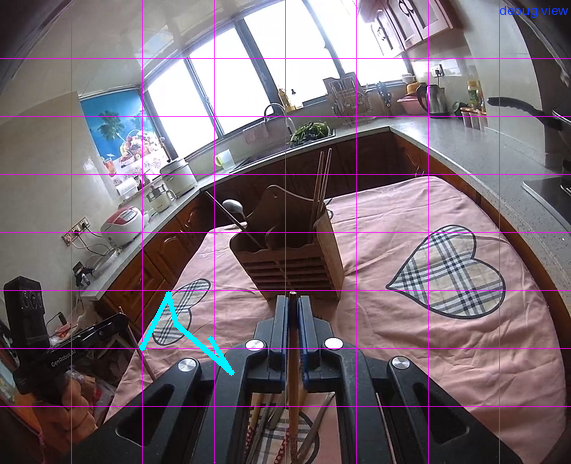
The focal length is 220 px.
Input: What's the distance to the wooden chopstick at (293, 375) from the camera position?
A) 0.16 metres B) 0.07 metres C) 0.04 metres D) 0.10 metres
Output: D)
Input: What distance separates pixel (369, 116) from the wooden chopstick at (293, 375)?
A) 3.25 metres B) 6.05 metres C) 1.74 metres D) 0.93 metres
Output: C)
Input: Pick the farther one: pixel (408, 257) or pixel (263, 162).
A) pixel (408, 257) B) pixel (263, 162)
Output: B)
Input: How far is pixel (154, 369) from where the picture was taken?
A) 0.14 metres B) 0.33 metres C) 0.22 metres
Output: B)
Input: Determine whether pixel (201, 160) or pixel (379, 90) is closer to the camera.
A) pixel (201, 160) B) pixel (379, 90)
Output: B)
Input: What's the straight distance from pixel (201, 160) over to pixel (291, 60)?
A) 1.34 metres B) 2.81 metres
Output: A)
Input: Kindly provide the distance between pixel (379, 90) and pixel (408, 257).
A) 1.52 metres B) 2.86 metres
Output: A)
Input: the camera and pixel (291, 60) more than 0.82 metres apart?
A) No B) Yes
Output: B)
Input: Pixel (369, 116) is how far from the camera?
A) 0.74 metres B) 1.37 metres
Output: B)
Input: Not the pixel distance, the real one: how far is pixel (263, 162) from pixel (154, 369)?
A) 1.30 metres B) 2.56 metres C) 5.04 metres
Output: A)
